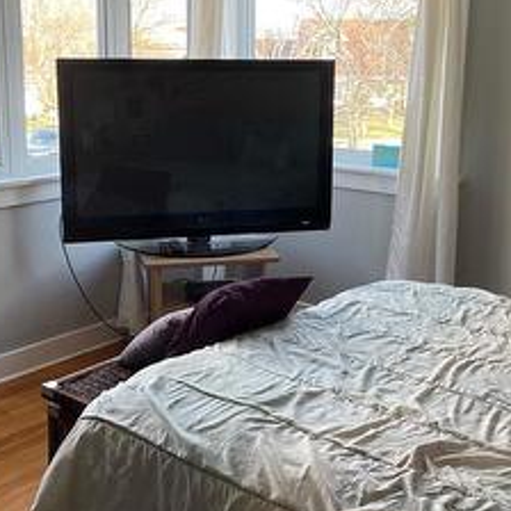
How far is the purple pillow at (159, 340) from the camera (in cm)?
229.1
